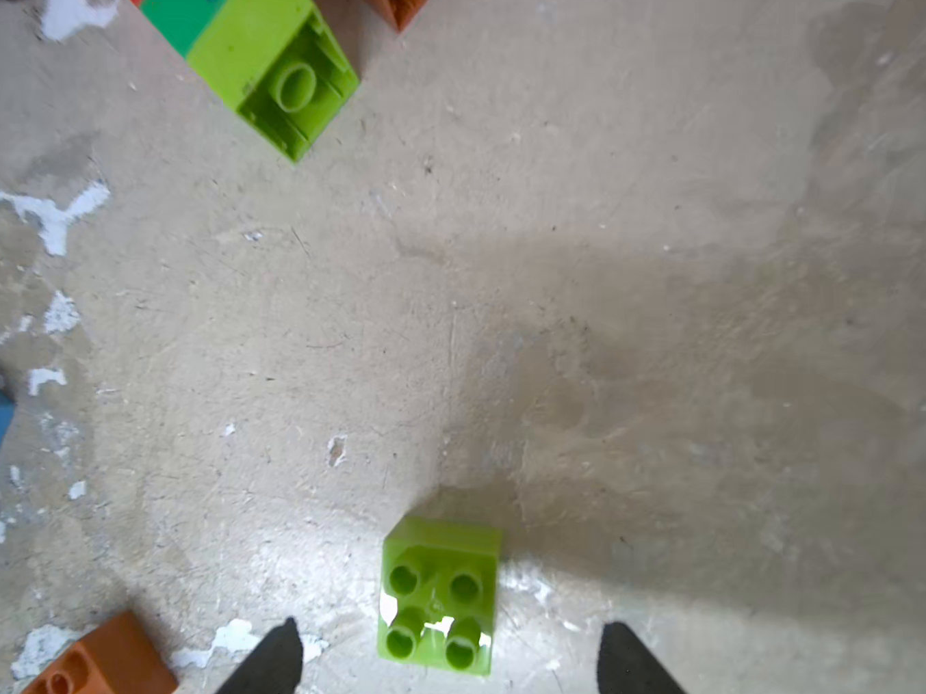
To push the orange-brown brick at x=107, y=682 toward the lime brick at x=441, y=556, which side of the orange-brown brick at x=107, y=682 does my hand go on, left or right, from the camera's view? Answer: Left
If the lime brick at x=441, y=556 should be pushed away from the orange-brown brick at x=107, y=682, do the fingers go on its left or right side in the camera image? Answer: Left
